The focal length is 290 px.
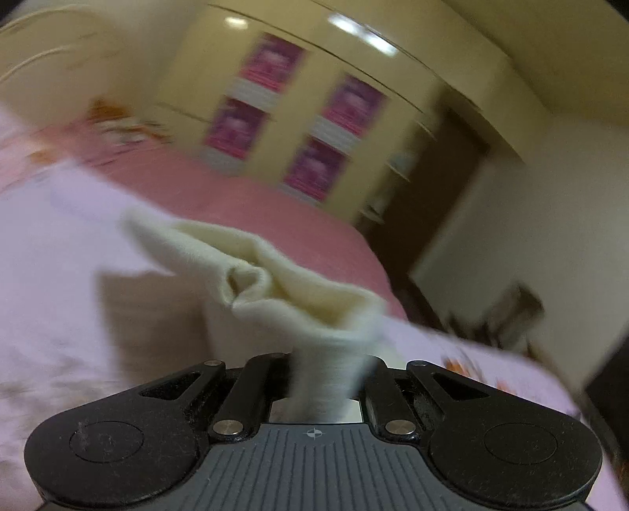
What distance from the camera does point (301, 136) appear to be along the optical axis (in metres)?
2.148

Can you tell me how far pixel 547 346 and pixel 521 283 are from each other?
63.7 cm

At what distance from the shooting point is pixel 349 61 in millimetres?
1854

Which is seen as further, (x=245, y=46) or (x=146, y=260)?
(x=245, y=46)

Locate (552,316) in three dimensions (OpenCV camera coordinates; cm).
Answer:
(184.7, 34.3, 171.8)

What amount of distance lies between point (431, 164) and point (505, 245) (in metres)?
1.144

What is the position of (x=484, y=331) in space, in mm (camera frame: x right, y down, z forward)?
(1473, 520, 2238)

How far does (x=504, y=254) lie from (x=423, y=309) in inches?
44.31

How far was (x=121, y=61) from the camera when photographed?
1061 millimetres

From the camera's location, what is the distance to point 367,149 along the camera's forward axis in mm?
2260

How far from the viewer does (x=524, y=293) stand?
2000mm

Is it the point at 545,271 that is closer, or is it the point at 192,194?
the point at 192,194

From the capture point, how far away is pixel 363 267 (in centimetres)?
145.8

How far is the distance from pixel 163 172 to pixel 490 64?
2764 mm

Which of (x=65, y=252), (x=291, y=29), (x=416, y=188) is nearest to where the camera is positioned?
(x=65, y=252)

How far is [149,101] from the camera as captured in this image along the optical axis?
1.766 m

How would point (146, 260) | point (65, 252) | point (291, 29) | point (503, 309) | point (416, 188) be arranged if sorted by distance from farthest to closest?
point (416, 188) → point (503, 309) → point (291, 29) → point (146, 260) → point (65, 252)

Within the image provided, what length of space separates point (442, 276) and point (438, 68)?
2.228m

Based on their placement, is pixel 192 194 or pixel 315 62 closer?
pixel 192 194

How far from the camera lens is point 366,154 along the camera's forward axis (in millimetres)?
2282

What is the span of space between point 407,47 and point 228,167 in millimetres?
1803

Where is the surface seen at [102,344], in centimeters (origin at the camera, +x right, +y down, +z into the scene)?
(-14.0, 4.7, 15.2)

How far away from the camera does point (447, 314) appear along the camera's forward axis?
2.872 m
